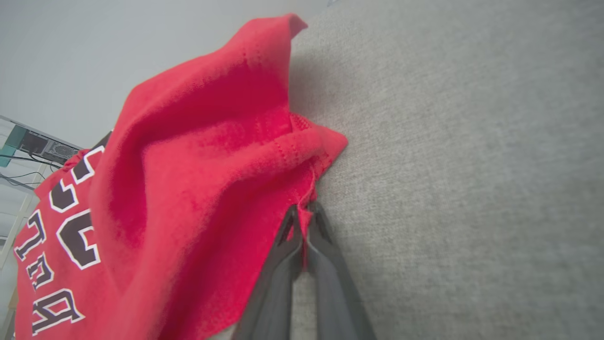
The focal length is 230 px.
(1) What is the depth value of the spot at (59, 275)?
[A] 49 cm [B] 15 cm [C] 33 cm [D] 23 cm
Solution: [B] 15 cm
(2) Tell me the distance between the camera and the spot at (87, 239).
[A] 7 cm [B] 34 cm [C] 15 cm
Solution: [C] 15 cm
(3) Can you measure the spot at (70, 265) to the spot at (90, 234)?
[A] 3 cm [B] 5 cm
Solution: [A] 3 cm
(4) how about the spot at (88, 288), is it farther than 30 cm from the camera
[A] Yes [B] No
Solution: [B] No
(5) Estimate the camera's range to the spot at (53, 273).
[A] 3 cm [B] 15 cm [C] 5 cm [D] 9 cm
Solution: [B] 15 cm
(6) Please tell me the depth of the spot at (70, 265) as seen from the camera.
[A] 64 cm [B] 15 cm [C] 25 cm [D] 40 cm
Solution: [B] 15 cm
(7) what is distance between the spot at (87, 239) and the spot at (53, 273)
[A] 11 cm [B] 4 cm [C] 2 cm [D] 7 cm
Solution: [B] 4 cm
